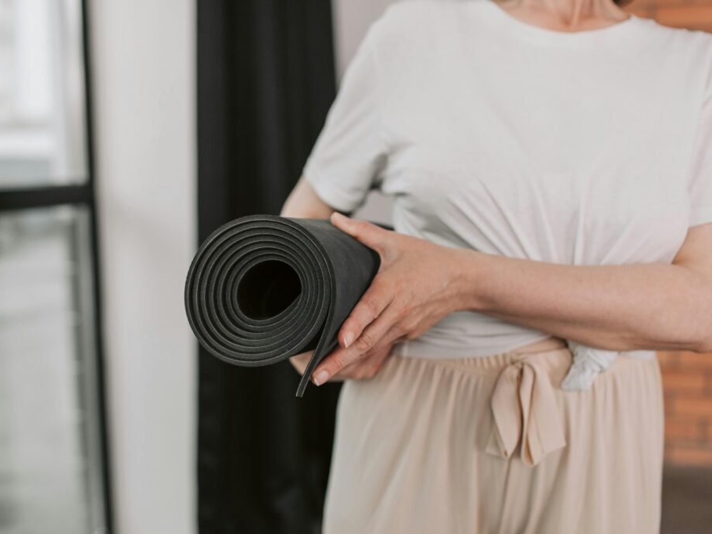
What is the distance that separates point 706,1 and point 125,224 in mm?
2485

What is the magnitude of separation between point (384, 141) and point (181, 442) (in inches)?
57.1

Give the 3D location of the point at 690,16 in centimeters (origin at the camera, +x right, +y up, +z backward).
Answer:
(136, 102, -316)

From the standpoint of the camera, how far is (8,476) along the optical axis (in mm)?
1982

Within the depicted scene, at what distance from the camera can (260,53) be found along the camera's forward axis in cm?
214

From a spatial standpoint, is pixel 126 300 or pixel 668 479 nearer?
pixel 126 300

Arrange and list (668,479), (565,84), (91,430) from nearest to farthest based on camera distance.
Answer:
(565,84) < (91,430) < (668,479)

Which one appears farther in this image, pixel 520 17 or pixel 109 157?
pixel 109 157

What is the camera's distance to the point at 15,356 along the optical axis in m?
2.01

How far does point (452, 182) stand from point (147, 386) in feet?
4.77

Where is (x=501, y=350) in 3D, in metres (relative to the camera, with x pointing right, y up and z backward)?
(0.19, -0.11, -0.99)

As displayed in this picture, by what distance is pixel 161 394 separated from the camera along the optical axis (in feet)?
7.08

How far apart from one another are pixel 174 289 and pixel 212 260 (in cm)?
142

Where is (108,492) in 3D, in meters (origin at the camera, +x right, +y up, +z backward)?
(-0.70, -0.64, -2.20)

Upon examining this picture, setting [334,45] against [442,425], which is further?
[334,45]

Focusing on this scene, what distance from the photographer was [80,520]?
2.20 meters

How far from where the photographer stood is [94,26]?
2019 millimetres

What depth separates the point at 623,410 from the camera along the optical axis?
0.98m

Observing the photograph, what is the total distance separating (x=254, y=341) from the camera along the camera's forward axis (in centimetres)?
72

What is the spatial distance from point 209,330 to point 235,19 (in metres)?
1.59

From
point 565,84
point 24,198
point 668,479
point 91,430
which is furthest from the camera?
point 668,479

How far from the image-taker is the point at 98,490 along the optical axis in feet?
7.21

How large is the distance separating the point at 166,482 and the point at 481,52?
164cm
